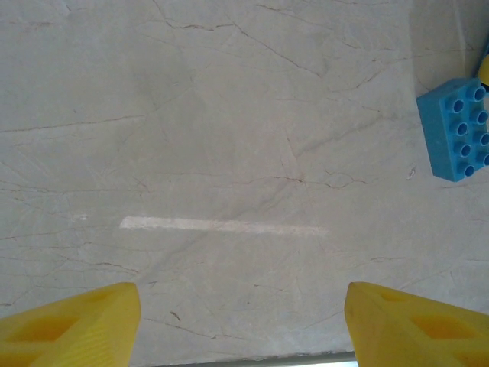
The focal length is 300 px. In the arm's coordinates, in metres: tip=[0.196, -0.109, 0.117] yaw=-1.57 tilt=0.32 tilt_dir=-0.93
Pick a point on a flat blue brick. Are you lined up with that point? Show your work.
Flat blue brick: at (456, 130)
Going straight down, the gripper lands at: (198, 199)
Offset right in the image ≈ 0.163 m
Offset up in the image ≈ 0.042 m
Image right, in the arm's axes = (cos(yaw), sin(yaw)) = (cos(-1.57), sin(-1.57)) = (0.001, -1.000)
Image up, in the arm's axes = (-sin(yaw), cos(yaw)) = (1.000, 0.001)
Move = offset right × image right + offset up × image up = 0.163 × (0.001, -1.000) + 0.042 × (1.000, 0.001) = (0.042, -0.163) m
Goal = tip + move = (0.196, -0.109) + (0.042, -0.163) = (0.238, -0.272) m
Length of the move = √(0.042² + (-0.163)²) = 0.168 m
Lined up (within 0.02 m)? 0.168 ≥ 0.02, so no
